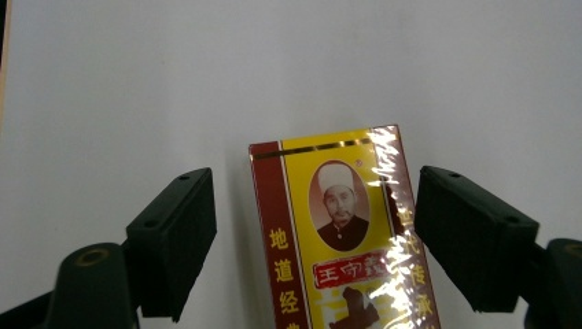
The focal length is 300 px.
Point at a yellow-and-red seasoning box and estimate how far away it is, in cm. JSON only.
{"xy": [350, 278], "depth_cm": 10.6}
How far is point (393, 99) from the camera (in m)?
0.141
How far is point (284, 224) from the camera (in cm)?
10.6
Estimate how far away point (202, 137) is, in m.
0.130
